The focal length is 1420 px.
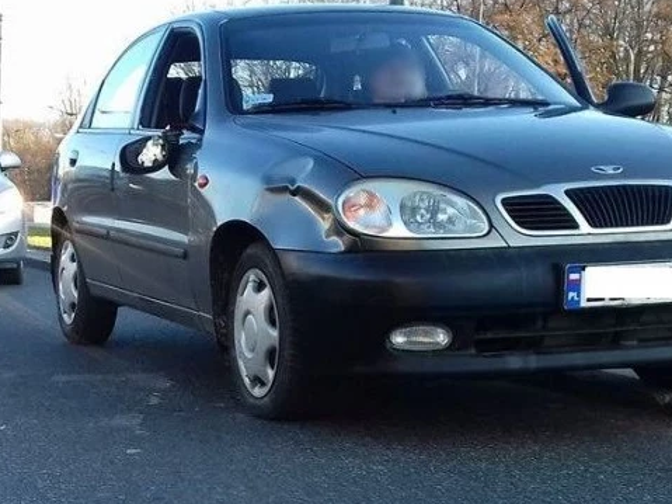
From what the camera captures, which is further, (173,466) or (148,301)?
(148,301)

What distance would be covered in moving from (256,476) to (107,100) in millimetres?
3449

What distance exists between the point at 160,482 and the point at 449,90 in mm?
2329

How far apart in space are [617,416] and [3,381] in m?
2.77

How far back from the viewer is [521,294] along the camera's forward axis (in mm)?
4511

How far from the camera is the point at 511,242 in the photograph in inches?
179

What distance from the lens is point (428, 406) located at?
5667 millimetres

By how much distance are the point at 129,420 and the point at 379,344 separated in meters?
1.26

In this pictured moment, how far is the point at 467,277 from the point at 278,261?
2.38ft

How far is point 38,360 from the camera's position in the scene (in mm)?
7202

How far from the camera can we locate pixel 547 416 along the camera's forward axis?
17.8ft

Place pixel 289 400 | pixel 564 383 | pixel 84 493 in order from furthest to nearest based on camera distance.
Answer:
1. pixel 564 383
2. pixel 289 400
3. pixel 84 493

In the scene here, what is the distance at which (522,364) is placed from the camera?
4601 millimetres

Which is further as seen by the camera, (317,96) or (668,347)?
(317,96)

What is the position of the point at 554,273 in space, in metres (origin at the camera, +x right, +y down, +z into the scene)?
(0.69, 0.07, 4.54)

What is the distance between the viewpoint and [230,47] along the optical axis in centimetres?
612

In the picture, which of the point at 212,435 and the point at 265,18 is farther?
the point at 265,18

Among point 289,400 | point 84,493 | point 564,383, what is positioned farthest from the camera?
point 564,383

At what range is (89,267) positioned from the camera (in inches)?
286

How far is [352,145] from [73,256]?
3.08 m

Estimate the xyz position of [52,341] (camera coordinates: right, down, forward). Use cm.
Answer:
(-160, 51, 803)

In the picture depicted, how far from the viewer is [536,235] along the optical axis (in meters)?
4.58

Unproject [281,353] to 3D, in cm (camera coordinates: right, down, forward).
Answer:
(-19, 35, 492)
